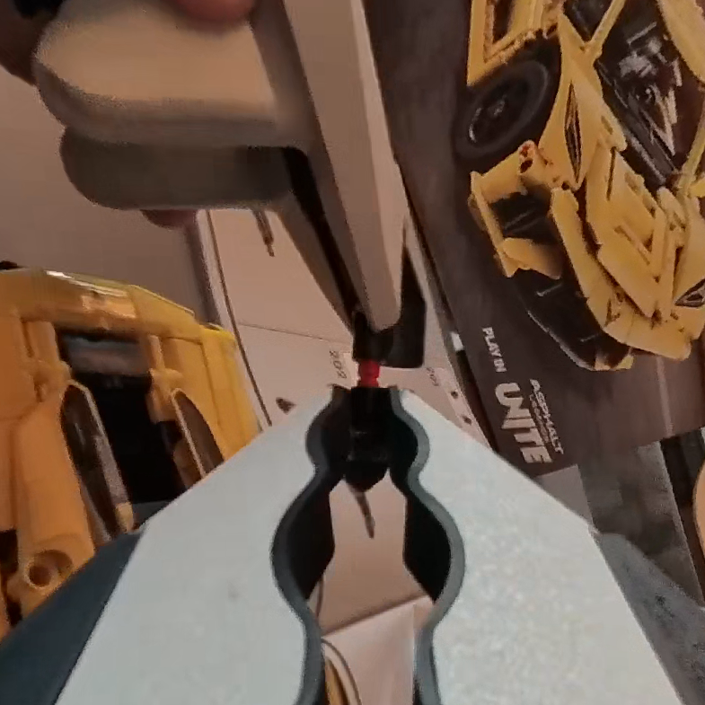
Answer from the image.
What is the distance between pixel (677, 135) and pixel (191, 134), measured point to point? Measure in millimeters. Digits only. 348
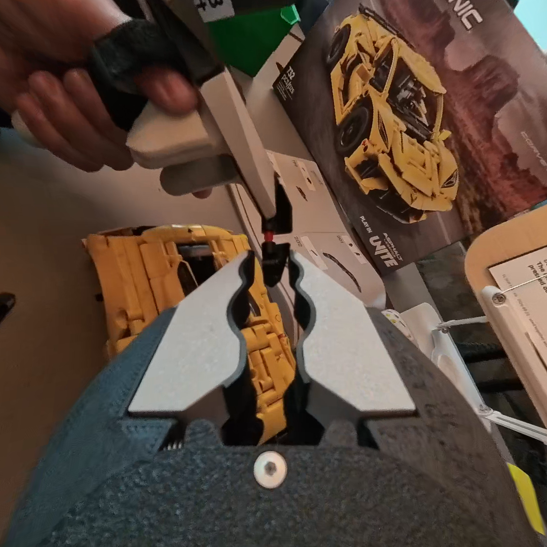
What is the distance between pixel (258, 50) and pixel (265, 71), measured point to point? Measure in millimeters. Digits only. 86
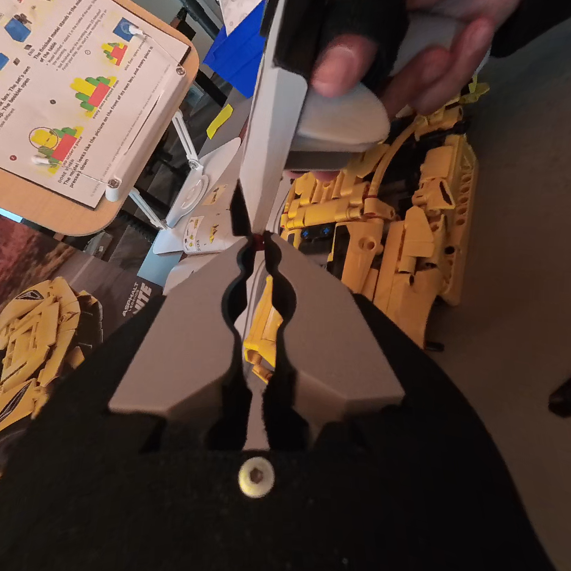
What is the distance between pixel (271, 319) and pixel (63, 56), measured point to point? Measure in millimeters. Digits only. 443
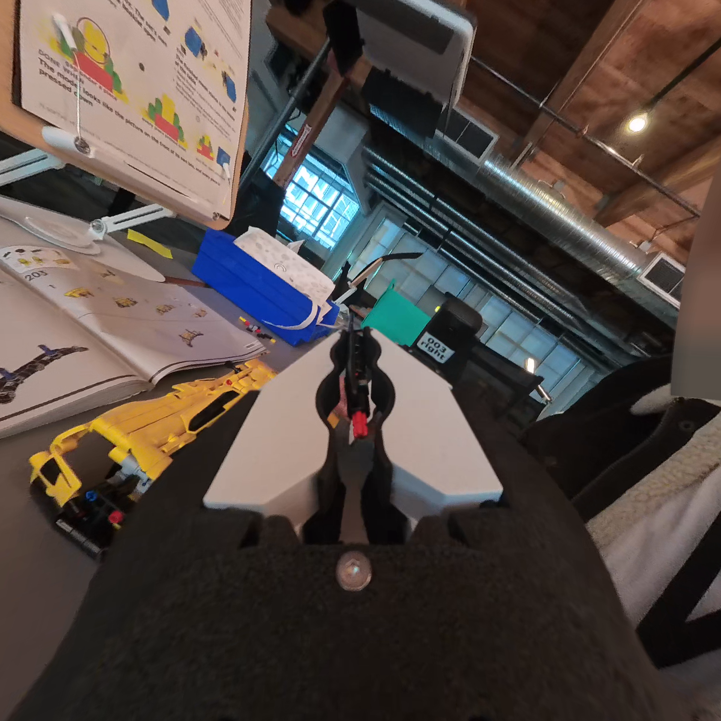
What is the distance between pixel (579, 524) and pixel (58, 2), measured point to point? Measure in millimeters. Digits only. 478
